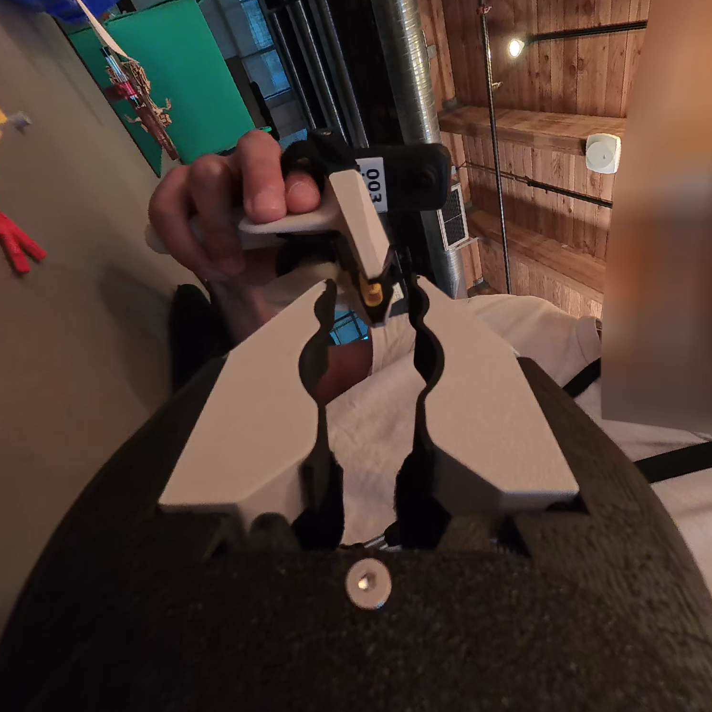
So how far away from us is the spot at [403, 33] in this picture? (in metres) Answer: 2.924 metres
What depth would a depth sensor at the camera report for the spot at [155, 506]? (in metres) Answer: 0.067 metres
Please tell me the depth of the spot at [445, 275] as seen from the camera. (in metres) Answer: 4.671 metres
